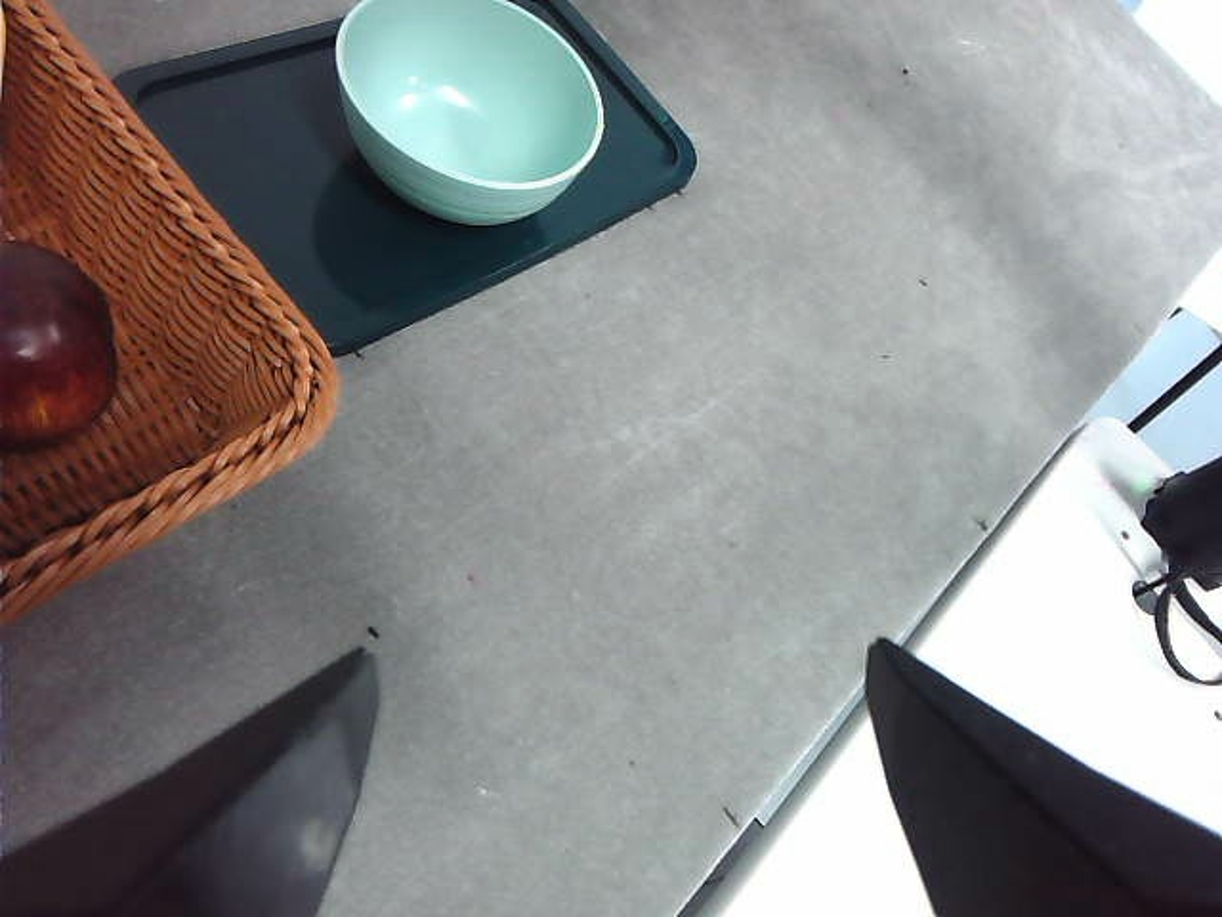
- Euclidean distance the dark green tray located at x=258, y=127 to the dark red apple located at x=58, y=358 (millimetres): 181
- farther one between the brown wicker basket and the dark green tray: dark green tray
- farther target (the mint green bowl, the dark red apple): mint green bowl
